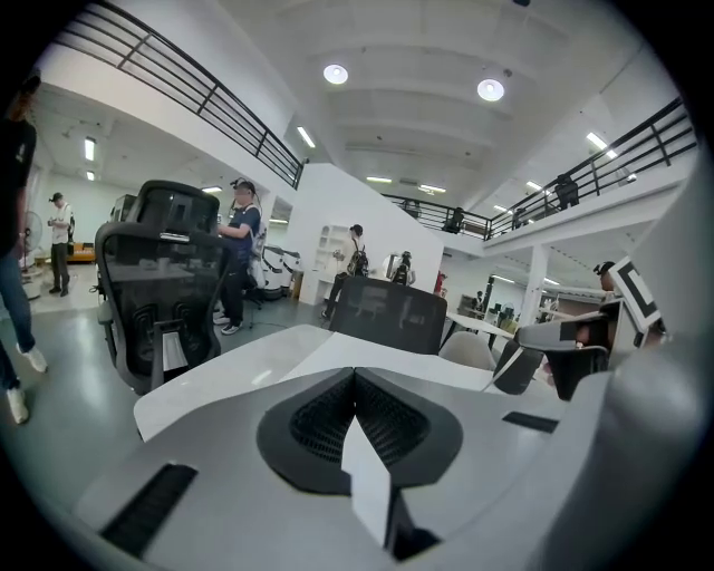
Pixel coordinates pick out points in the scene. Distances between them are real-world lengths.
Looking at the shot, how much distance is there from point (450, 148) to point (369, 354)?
6196 millimetres

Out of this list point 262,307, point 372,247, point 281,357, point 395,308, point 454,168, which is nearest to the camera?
point 281,357

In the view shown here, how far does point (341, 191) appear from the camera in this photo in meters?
3.683

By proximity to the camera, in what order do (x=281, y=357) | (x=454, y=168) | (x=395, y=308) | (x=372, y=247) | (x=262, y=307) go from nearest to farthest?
(x=281, y=357), (x=395, y=308), (x=262, y=307), (x=372, y=247), (x=454, y=168)

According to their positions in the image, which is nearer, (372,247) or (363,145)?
(372,247)

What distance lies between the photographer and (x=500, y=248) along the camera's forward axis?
3.484 metres

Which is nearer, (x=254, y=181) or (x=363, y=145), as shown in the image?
(x=254, y=181)

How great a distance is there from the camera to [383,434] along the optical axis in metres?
0.073

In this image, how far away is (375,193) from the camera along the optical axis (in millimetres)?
3576

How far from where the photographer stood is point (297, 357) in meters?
0.438

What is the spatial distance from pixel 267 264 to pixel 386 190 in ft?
15.908

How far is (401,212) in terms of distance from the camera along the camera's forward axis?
3514mm

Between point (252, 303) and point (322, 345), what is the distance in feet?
9.147

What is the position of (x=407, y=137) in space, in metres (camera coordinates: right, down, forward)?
(1.607, -4.544, 3.965)

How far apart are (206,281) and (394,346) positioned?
77.5 centimetres

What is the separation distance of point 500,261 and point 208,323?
6.384 m

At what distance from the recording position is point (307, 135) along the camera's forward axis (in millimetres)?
3764

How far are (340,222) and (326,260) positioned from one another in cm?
93.7

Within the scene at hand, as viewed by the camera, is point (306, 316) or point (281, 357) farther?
point (306, 316)

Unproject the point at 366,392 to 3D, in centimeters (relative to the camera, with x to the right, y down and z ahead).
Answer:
(0.7, 6.0, 8.8)

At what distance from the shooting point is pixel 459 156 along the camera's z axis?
13.040 feet

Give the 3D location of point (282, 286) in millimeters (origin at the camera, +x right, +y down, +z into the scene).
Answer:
(-1545, -35, 3465)

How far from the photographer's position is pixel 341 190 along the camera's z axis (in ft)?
12.082
